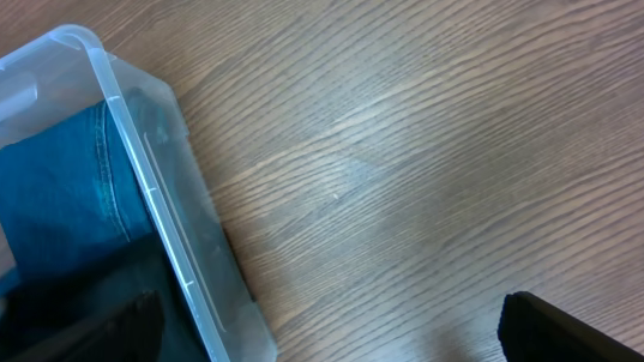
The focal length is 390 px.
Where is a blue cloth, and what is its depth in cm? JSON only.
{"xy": [68, 204], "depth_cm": 38.3}
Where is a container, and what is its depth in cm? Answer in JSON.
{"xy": [59, 74], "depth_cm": 36.0}
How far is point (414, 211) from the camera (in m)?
0.41
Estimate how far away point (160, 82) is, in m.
0.43
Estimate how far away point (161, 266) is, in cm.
33.0
